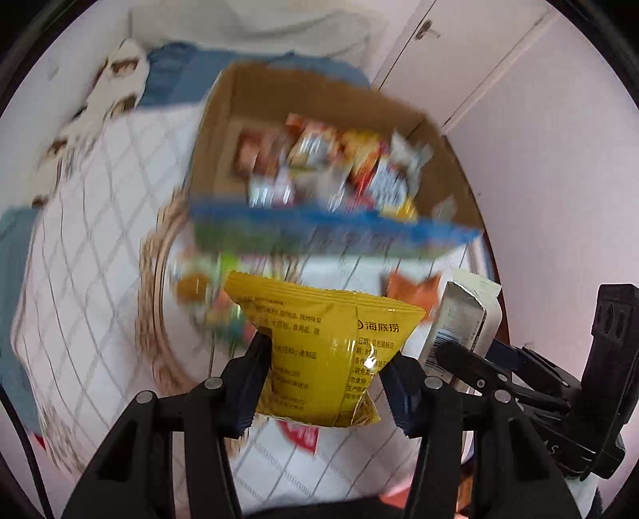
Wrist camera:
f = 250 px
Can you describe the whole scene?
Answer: A black two-fingered gripper is holding a yellow packet with printed text on it. Behind it, an open cardboard box full of small packets sits on a bed with a white, diamond-patterned cover, and more items lie on the bed around it. A pale wall and a white door are in the background.
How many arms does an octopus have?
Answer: Eight.
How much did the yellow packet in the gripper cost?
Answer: Can't tell from the photo.
Who's farther from the camera here, the point at column 133, row 373 or the yellow snack packet located at column 319, row 339? Use a full sentence.
Answer: In terms of distance to the camera, between the point at column 133, row 373 and the yellow snack packet located at column 319, row 339 the larger belongs to the point at column 133, row 373.
What is the direct line distance between the open cardboard box located at column 223, row 131 and the yellow snack packet located at column 319, row 339? Use a full sentence.
Answer: A string stretched from the open cardboard box located at column 223, row 131 to the yellow snack packet located at column 319, row 339 would measure 315 mm.
Tell me how much more distant the point at column 494, row 95 is than the open cardboard box located at column 223, row 131. Use a full sentence.
Answer: From the camera, the point at column 494, row 95 is more distant than the open cardboard box located at column 223, row 131 by 900 mm.
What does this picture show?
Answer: A black robot gripper holds a yellow packet above a bed, with an open cardboard box of packaged items behind it.
